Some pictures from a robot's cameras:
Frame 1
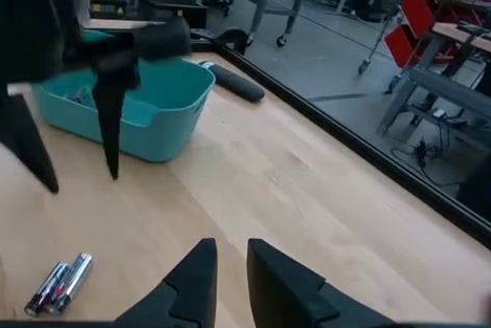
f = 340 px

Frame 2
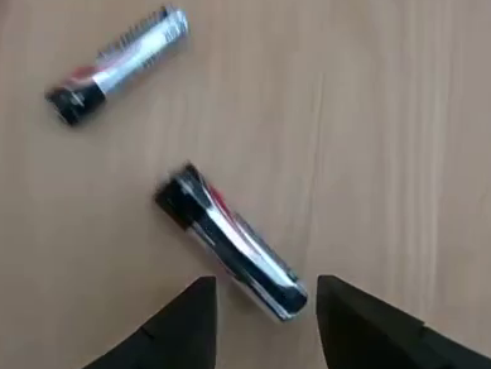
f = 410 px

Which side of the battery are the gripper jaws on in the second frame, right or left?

Right.

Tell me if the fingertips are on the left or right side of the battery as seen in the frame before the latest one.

Right.

